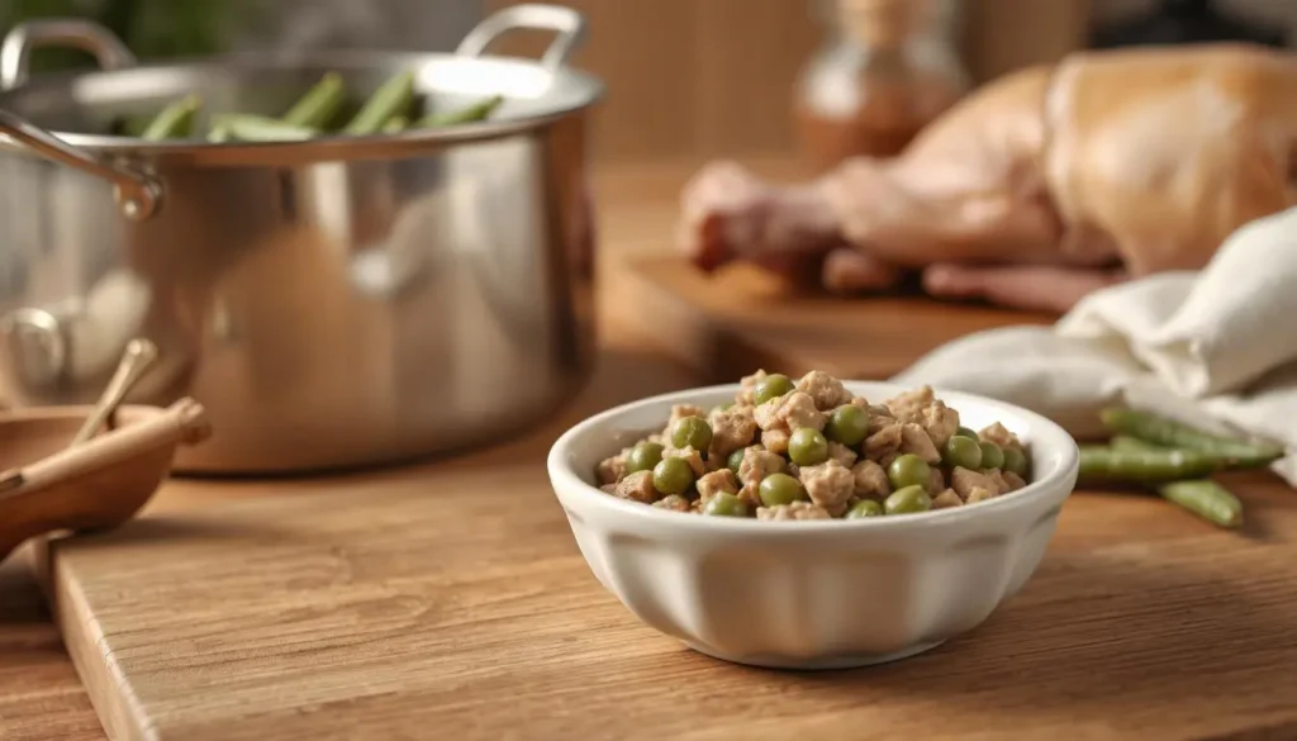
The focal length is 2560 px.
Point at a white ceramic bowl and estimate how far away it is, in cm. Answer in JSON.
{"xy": [813, 557], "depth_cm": 60.6}
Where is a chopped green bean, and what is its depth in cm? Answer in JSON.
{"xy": [1187, 436], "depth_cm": 75.7}
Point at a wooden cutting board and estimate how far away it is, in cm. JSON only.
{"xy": [784, 321], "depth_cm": 91.0}
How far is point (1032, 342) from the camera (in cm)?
80.5
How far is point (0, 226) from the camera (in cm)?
78.8
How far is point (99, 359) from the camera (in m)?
0.782
